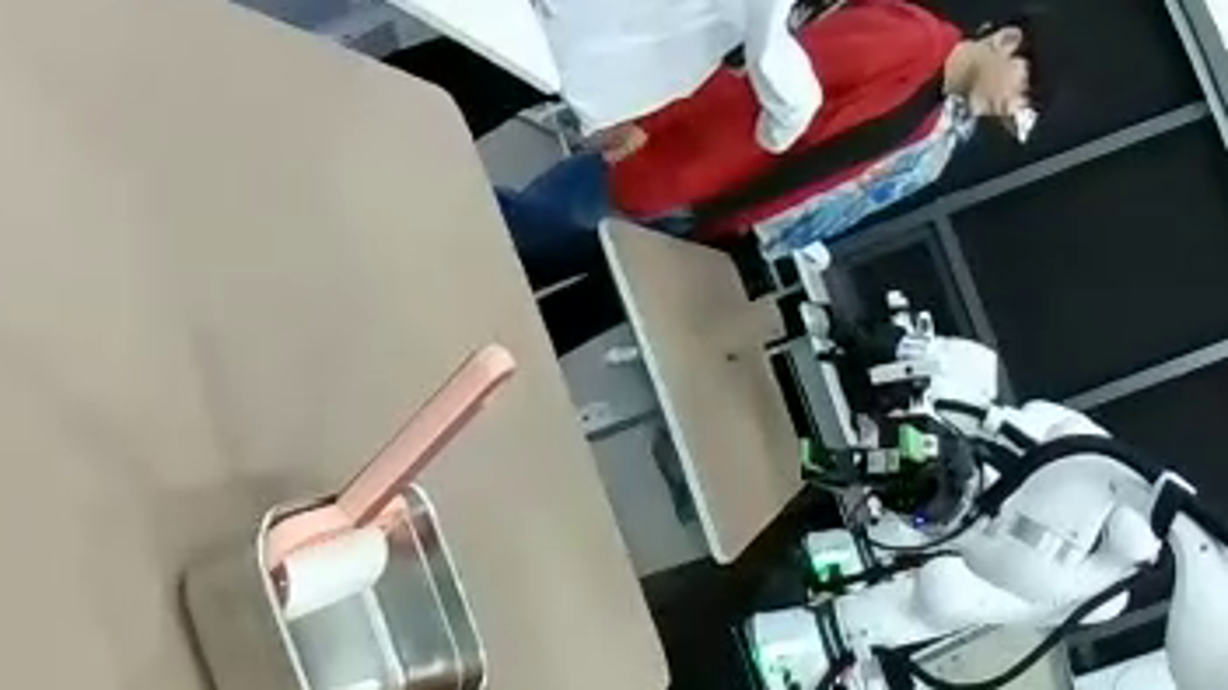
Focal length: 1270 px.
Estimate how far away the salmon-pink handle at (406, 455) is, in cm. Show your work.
Real span ≈ 10.5 cm
Edge pixels: (348, 516), (505, 352)
Span in pixels = √((505 - 348)² + (516 - 352)²) = 227 px
Depth = focal length × real span / span in pixels = 1270 × 10.5 / 227 = 58.7 cm
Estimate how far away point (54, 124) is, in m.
0.59
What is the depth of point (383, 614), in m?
0.70
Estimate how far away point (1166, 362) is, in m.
3.76
